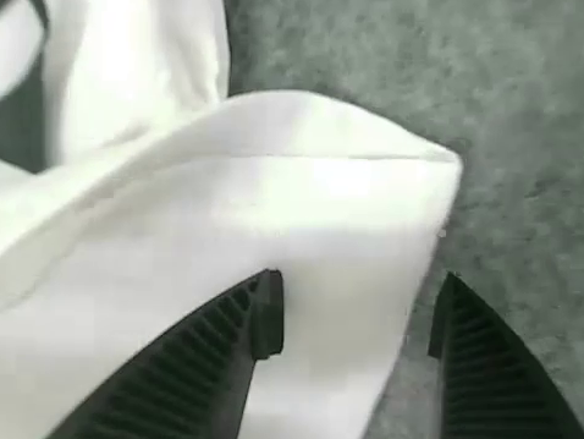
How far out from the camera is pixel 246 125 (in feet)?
0.386

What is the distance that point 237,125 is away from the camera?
4.62 inches

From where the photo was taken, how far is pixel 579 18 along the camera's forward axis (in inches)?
4.15

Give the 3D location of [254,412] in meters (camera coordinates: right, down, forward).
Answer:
(-0.010, 0.051, 0.149)

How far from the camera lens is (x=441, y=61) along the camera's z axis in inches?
4.35

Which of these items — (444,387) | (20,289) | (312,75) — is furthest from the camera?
(20,289)

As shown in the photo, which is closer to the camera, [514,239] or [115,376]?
[115,376]

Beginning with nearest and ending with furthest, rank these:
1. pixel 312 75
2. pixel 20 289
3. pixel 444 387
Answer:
pixel 444 387
pixel 312 75
pixel 20 289

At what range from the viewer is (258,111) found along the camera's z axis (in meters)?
0.115

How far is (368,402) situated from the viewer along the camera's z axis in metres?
0.147

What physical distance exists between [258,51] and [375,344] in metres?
0.076

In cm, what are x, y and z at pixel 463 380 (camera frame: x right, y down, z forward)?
(2.9, 2.7, 9.4)

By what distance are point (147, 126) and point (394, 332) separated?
0.249ft

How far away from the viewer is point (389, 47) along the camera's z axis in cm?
11.0

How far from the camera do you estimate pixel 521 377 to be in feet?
0.302

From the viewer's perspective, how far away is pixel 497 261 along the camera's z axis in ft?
0.420

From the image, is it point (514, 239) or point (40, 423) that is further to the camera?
point (40, 423)

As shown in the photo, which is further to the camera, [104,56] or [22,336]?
[22,336]

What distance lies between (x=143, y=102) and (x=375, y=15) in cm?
5.0

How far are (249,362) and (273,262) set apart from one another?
0.025m

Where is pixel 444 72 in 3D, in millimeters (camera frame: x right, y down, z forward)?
(31, -30, 111)

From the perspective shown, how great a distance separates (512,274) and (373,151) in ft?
0.150

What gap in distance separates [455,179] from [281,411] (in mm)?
77
